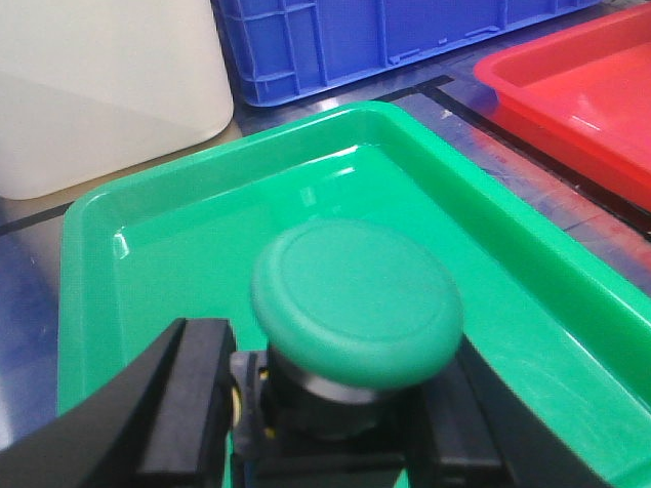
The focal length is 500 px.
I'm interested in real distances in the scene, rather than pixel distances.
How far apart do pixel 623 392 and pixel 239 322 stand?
192 mm

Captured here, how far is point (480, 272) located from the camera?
0.290 meters

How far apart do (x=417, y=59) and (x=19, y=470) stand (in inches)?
19.91

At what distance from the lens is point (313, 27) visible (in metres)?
0.449

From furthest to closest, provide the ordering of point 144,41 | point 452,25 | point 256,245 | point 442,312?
point 452,25, point 144,41, point 256,245, point 442,312

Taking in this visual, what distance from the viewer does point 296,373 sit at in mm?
86

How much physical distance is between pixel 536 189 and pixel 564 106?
11.7 centimetres

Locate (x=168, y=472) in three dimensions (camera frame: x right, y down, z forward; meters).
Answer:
(-0.022, 0.033, 0.074)

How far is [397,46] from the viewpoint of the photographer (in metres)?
0.495

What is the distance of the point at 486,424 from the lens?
0.081 meters

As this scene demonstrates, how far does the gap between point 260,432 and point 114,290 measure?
0.827ft

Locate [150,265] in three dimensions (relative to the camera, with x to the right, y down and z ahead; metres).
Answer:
(-0.118, 0.014, 0.339)

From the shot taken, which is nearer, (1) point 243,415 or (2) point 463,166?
(1) point 243,415

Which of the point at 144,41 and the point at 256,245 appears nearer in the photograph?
the point at 256,245

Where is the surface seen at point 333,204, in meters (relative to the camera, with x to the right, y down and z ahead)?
(0.006, -0.028, 0.360)

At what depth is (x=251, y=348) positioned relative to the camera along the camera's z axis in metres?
0.280

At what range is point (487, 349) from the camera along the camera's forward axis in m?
0.254

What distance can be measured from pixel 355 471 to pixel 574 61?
46.2 cm

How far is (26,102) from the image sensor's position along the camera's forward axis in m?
0.366

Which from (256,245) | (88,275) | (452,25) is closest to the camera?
(88,275)

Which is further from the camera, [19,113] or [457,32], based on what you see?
[457,32]

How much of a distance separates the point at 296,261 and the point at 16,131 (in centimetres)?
37.8

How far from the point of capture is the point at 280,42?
446 mm
